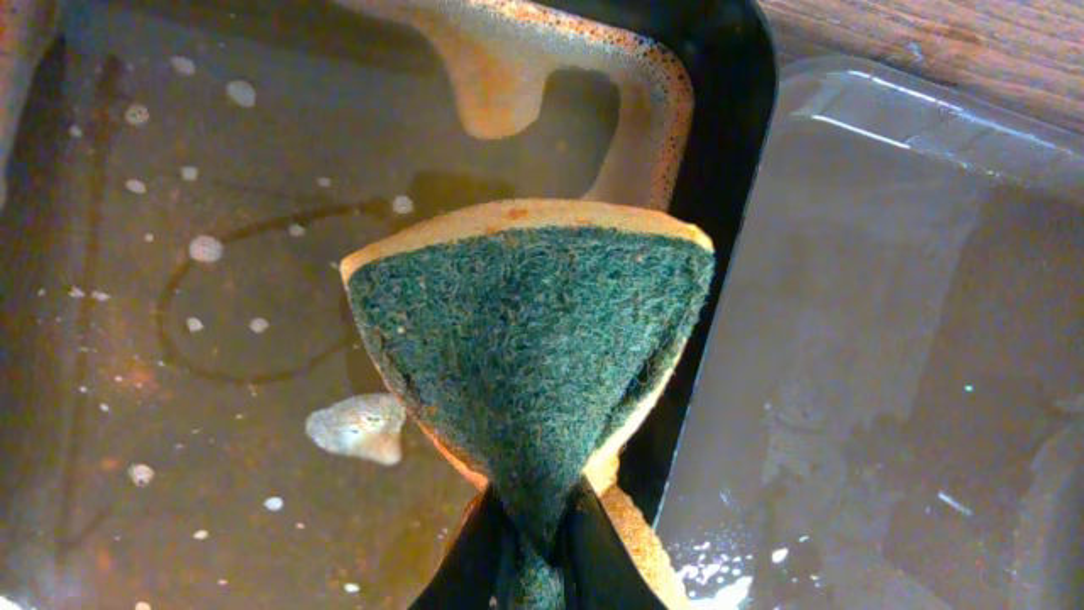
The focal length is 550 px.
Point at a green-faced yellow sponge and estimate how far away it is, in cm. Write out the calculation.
Position in the image: (534, 356)
Edges: (433, 443), (706, 296)
Size in the image = sqrt((706 - 433)**2 + (443 - 296)**2) = 310 px
True size ~ 4.9 cm
Distance from the camera = focal length * true size / size in the image = 550 * 4.9 / 310 = 8.7 cm
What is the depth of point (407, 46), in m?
0.148
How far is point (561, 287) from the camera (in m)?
0.081
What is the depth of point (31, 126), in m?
0.135
